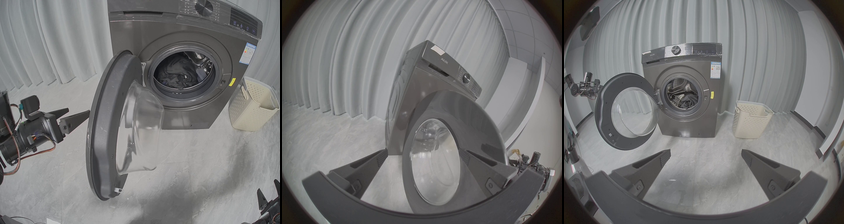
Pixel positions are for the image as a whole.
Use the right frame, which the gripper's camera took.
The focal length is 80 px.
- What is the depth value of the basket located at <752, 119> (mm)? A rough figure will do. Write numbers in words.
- Six hundred forty-five millimetres.
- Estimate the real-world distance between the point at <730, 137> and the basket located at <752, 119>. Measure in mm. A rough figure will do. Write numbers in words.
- Three hundred eight millimetres.
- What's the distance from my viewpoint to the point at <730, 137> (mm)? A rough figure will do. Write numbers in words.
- Eight hundred two millimetres.
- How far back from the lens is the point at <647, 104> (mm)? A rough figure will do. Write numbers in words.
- One thousand one hundred seventy-six millimetres.
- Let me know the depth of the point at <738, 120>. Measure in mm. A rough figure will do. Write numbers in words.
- Seven hundred five millimetres.
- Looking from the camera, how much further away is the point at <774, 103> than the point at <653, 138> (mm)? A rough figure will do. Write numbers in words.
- Three hundred seventy-three millimetres.
